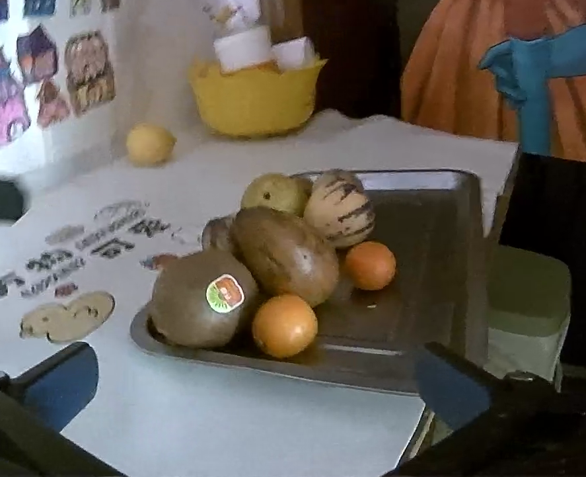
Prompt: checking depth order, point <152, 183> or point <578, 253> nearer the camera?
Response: point <152, 183>

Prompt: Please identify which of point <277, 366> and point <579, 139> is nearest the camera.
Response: point <277, 366>

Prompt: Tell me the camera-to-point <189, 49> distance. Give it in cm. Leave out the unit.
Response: 73.2

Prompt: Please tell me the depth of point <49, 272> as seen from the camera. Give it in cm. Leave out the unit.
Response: 37.7

